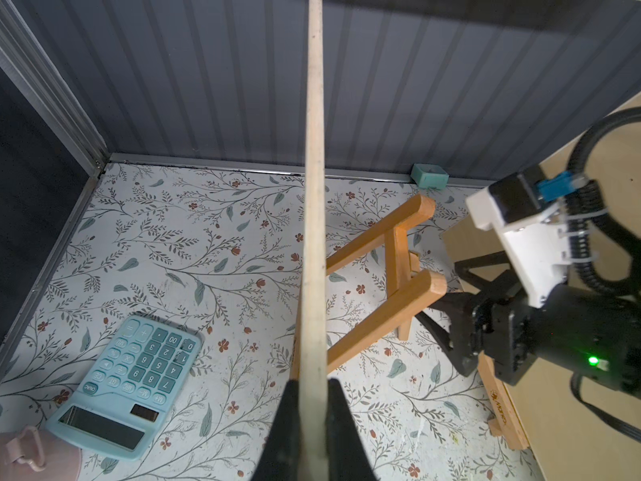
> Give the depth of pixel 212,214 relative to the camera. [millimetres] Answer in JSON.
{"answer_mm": 503}
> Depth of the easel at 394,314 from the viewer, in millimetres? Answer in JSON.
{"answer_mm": 218}
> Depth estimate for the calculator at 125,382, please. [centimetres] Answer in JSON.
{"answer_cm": 34.0}
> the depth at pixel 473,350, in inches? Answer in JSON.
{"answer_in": 8.6}
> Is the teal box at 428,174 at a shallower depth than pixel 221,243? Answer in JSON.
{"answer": false}
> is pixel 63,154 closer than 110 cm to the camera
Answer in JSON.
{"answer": true}
